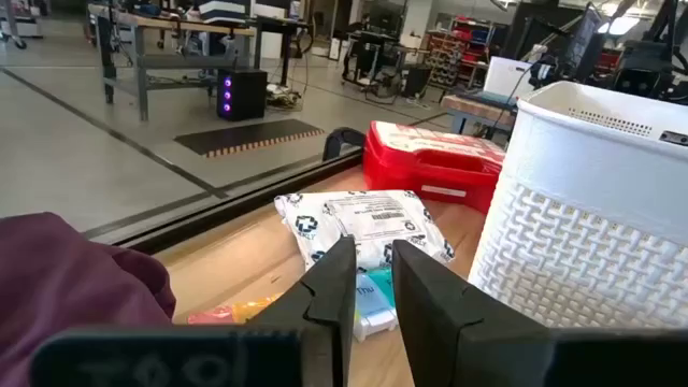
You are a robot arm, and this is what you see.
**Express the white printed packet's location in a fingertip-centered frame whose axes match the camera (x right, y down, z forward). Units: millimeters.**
(32, 4, 292)

